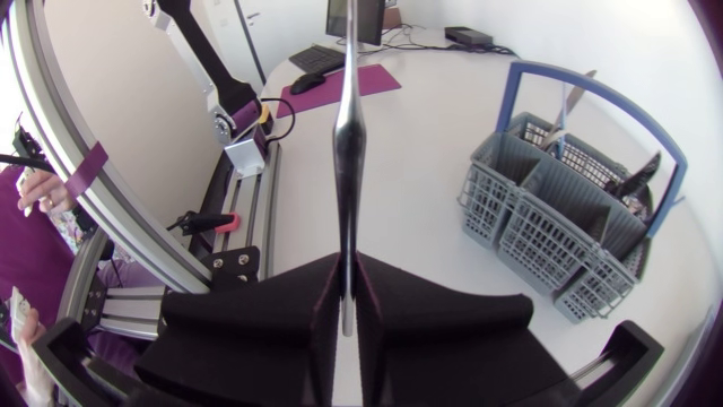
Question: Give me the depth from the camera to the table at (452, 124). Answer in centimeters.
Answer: 48.8 centimeters

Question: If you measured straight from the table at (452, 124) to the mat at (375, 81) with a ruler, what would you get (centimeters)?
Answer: 31.8 centimeters

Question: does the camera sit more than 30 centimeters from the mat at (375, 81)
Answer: yes

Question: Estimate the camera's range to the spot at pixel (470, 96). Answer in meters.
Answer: 0.565 meters

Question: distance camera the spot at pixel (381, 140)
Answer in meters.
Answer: 0.490 meters

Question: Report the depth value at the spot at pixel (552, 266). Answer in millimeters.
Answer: 193 millimeters

